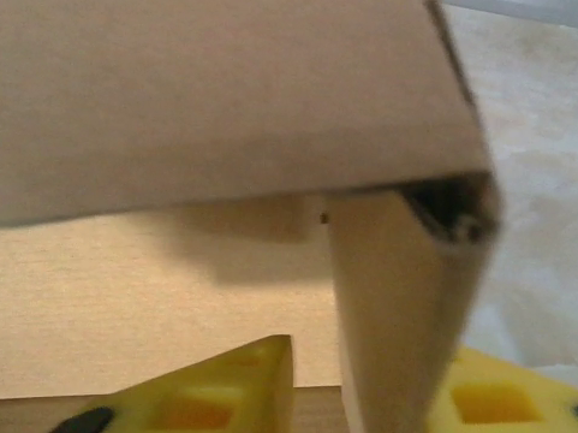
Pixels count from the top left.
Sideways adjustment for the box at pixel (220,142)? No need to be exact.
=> 0.01 metres left.
